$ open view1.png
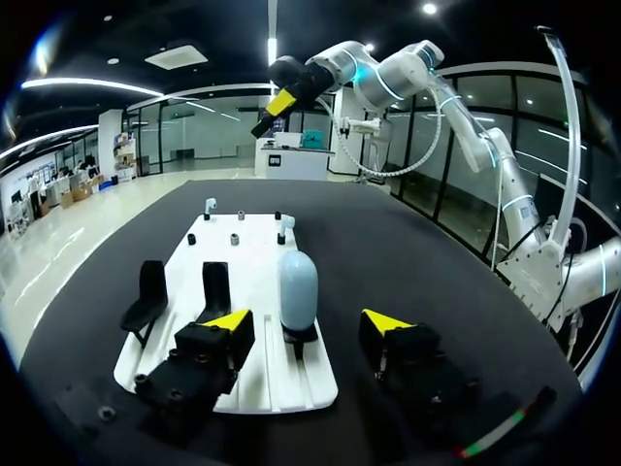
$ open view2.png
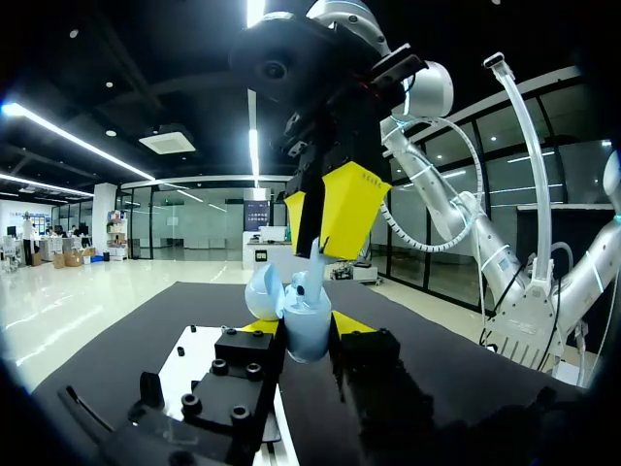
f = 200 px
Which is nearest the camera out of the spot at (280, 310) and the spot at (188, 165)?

The spot at (280, 310).

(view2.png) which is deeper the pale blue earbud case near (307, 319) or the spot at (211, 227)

The spot at (211, 227).

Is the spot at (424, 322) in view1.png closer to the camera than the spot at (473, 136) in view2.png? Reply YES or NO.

YES.

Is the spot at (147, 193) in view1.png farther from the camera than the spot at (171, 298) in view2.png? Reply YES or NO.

YES.

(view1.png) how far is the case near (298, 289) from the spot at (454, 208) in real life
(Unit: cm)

278.4 cm.

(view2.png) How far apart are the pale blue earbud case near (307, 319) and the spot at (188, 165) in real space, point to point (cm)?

570.9 cm.

